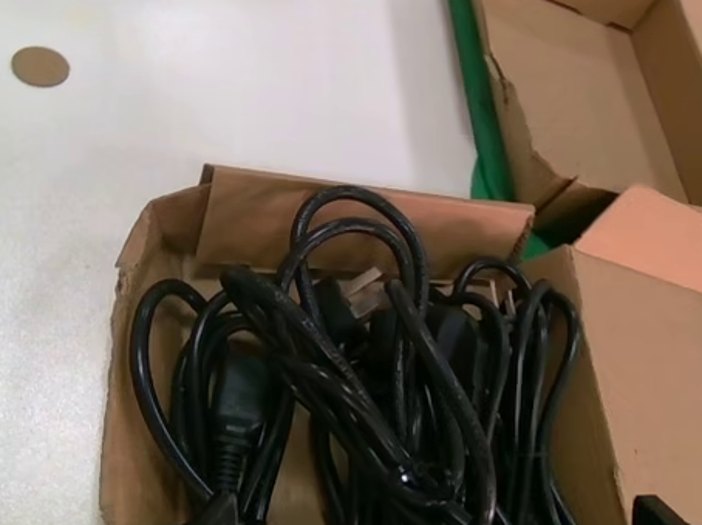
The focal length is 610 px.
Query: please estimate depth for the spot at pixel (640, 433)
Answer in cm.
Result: Roughly 30.3cm from the viewpoint.
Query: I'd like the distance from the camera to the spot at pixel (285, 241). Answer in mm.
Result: 292mm.
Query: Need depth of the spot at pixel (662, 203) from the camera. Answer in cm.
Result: 35.1cm.
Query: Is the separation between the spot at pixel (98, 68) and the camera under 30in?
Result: Yes.
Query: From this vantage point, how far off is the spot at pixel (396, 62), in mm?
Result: Somewhere near 414mm.
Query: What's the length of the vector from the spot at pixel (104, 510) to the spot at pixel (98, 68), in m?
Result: Around 0.229m.
